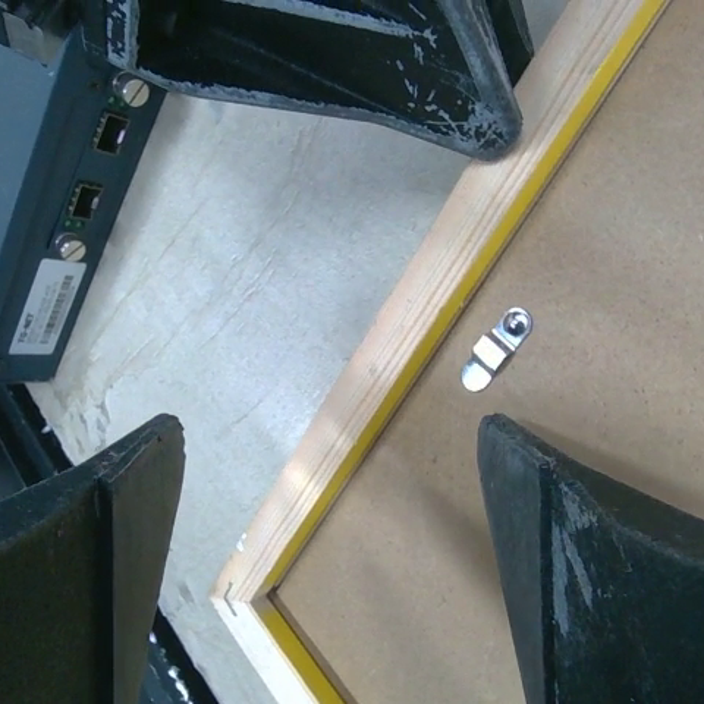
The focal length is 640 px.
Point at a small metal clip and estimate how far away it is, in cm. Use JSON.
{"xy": [500, 341], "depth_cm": 15.2}
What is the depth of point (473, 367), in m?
0.157
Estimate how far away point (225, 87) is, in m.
0.126
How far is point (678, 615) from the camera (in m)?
0.063
